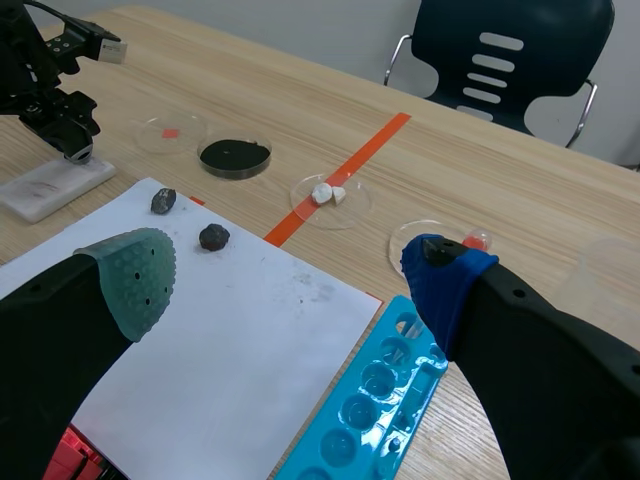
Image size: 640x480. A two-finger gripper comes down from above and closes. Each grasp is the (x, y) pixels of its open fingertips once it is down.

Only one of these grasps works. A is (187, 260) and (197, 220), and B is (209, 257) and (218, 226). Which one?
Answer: B

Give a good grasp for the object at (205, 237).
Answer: [[192, 253], [237, 229]]

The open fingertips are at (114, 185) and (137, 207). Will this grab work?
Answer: No

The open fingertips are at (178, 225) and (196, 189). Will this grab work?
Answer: No

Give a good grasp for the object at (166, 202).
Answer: [[141, 210], [188, 199]]

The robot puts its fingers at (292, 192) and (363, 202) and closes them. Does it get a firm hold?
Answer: Yes

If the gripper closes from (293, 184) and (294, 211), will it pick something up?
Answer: No

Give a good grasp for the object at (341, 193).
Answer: [[297, 211], [356, 185]]

